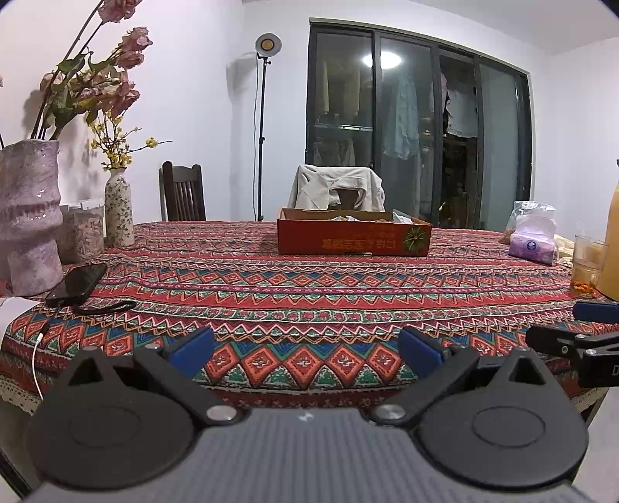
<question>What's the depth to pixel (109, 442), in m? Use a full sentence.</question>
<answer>The depth of pixel (109, 442) is 0.039 m.</answer>
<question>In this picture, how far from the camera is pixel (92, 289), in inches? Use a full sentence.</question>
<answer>From where the picture was taken, pixel (92, 289) is about 13.3 in away.</answer>
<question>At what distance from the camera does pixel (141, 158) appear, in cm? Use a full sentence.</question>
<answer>Pixel (141, 158) has a depth from the camera of 84.2 cm.</answer>
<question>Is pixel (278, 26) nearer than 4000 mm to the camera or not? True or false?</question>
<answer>True.</answer>
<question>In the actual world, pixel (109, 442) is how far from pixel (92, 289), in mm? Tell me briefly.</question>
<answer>Straight-line distance, pixel (109, 442) to pixel (92, 289): 406 mm.</answer>
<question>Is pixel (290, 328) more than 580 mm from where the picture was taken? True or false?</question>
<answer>False.</answer>
